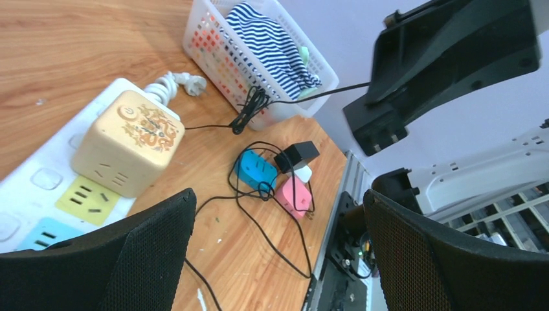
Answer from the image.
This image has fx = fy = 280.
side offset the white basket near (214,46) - 103 mm left
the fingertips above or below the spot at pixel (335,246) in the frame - above
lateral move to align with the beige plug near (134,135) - 105 mm left
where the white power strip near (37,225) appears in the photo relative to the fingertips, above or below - below
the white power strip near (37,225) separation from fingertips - 164 mm
